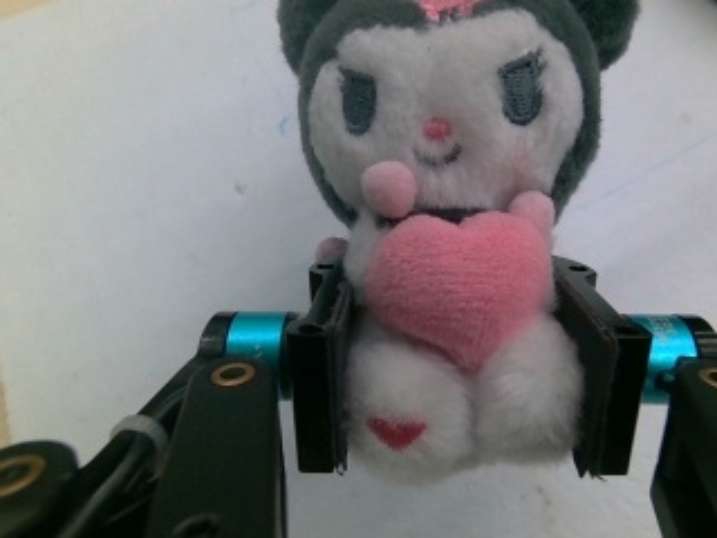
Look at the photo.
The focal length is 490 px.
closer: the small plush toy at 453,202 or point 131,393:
small plush toy at 453,202
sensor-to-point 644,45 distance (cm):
20.7
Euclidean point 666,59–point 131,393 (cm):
25.5
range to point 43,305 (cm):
18.4
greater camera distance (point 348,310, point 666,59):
point 666,59
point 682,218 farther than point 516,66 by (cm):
11.2
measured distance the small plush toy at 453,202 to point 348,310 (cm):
2.5
